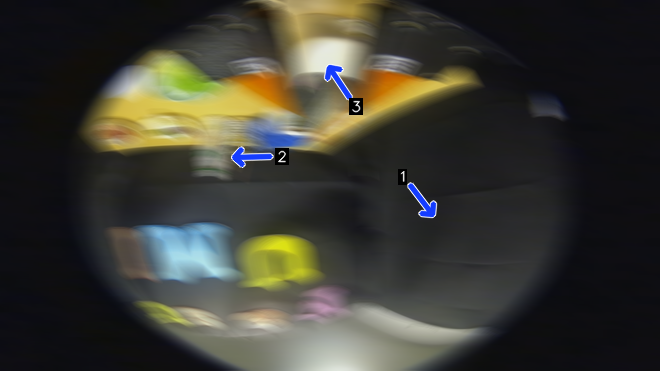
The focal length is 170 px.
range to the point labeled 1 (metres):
0.666
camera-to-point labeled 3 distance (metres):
0.122
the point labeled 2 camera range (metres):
0.640
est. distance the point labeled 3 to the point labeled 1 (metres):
0.806
